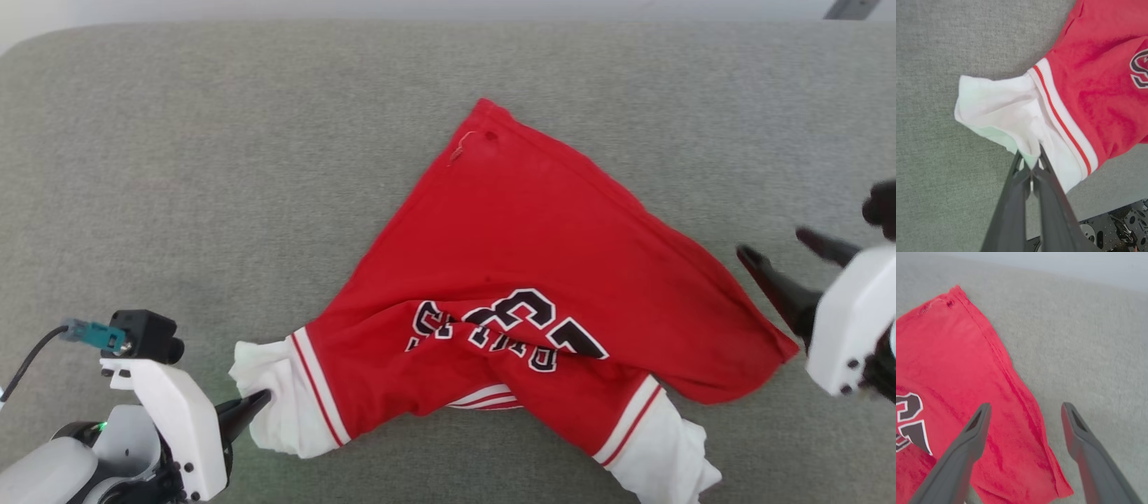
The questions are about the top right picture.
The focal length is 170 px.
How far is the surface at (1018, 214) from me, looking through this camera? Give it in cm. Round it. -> 6
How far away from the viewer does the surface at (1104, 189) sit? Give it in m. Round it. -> 0.19
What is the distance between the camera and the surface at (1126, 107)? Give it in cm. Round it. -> 14
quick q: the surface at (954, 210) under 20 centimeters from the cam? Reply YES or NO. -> YES
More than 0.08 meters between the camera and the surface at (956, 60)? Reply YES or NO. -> YES
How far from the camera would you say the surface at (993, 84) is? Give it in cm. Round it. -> 11
